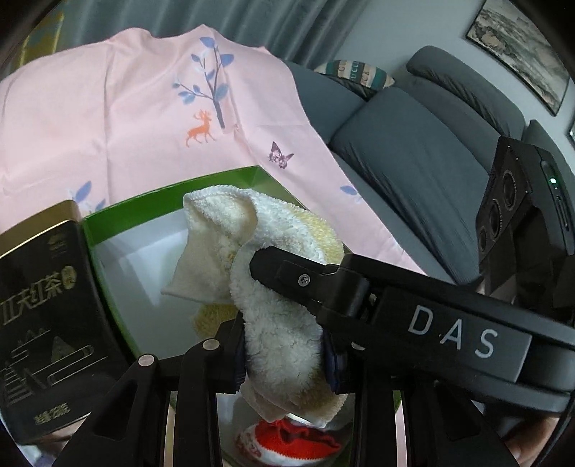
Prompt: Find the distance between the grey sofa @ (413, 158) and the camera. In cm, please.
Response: 53.4 cm

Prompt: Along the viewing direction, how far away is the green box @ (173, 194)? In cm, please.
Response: 18.4 cm

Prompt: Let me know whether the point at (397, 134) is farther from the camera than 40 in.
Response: no

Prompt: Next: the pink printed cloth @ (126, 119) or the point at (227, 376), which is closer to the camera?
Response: the point at (227, 376)

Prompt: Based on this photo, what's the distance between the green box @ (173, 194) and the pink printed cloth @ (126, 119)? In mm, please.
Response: 266 mm

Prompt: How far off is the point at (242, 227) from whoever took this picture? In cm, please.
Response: 10.2 cm

